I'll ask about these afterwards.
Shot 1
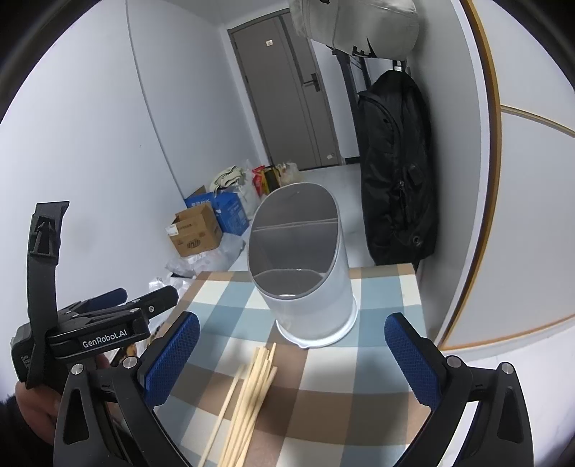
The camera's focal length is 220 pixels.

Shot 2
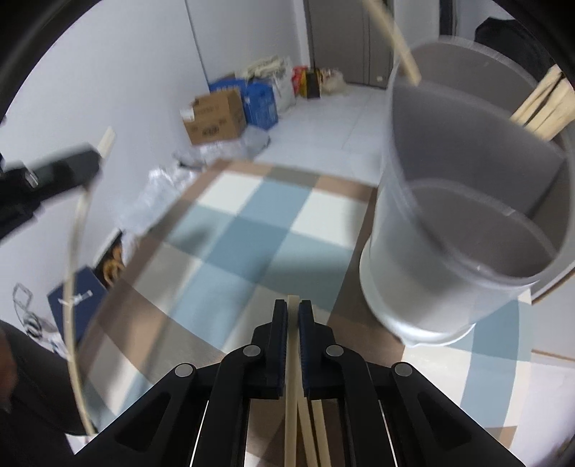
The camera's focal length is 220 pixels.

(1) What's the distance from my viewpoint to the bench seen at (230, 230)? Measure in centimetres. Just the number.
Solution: 20.7
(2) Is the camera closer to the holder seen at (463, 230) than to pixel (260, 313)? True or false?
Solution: true
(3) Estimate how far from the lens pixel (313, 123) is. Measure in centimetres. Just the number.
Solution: 114.0
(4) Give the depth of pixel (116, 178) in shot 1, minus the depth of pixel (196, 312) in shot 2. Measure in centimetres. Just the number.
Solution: 61.9
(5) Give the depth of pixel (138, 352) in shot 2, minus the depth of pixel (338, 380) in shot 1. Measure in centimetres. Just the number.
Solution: -7.6
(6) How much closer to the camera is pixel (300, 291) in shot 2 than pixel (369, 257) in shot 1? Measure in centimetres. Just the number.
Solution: 80.3
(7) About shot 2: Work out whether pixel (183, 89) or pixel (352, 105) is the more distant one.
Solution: pixel (352, 105)
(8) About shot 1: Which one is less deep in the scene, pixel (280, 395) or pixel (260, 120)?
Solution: pixel (280, 395)
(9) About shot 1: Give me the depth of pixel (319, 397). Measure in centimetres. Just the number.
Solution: 20.6
